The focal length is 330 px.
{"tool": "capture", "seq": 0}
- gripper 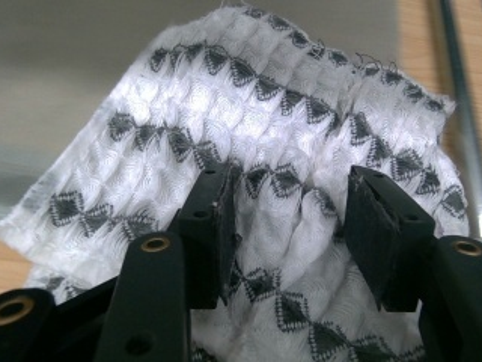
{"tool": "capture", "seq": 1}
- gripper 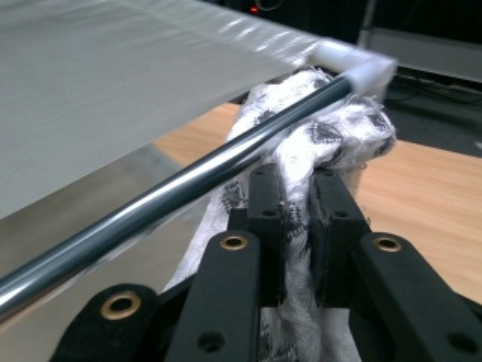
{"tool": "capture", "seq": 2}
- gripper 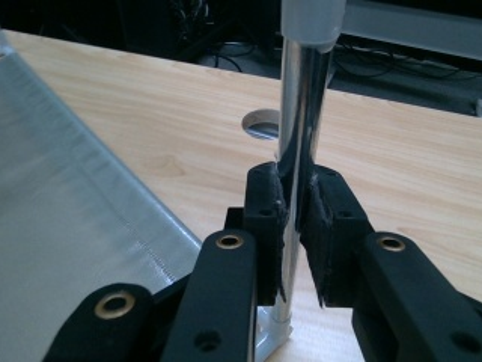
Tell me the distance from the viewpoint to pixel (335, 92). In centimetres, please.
35.7 centimetres
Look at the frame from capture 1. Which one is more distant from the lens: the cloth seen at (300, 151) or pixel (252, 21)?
Pixel (252, 21)
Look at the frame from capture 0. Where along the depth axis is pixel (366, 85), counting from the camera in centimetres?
12.5 centimetres
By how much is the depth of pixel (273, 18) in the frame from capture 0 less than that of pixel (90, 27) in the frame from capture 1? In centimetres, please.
5.4 centimetres
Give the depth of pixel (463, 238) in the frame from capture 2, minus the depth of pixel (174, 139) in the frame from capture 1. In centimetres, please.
-20.2 centimetres
